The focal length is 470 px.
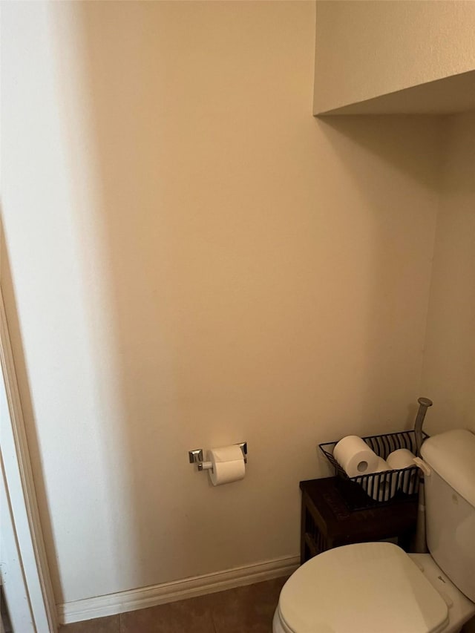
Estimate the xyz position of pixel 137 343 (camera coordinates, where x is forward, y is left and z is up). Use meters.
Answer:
(1.48, 0.31, -0.09)

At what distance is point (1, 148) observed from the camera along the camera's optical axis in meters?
1.24

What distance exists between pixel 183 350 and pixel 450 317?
0.90m

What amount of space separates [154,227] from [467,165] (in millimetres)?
977

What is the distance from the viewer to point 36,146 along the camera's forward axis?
49.8 inches

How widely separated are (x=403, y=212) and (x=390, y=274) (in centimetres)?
21

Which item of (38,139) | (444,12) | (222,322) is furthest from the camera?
(222,322)

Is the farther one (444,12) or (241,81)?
(241,81)

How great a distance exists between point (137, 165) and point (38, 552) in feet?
4.12

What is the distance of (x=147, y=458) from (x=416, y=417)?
950 millimetres

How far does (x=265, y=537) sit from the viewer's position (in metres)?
1.84

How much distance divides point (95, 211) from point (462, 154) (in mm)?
1132

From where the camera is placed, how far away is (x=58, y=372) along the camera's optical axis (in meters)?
1.45

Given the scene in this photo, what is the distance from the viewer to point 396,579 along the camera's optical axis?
4.42 feet

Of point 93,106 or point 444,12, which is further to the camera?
point 93,106

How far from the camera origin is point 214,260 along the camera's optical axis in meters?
1.46

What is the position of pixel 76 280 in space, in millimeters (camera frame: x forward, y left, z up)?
(1383, 474, 107)

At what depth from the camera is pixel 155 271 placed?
56.3 inches

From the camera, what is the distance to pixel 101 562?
1699mm

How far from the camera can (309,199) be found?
58.5 inches

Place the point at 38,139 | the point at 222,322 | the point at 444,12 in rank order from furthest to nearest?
the point at 222,322, the point at 38,139, the point at 444,12

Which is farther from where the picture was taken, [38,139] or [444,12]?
[38,139]

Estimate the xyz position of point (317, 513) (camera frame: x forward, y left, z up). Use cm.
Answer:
(163, -28, -68)
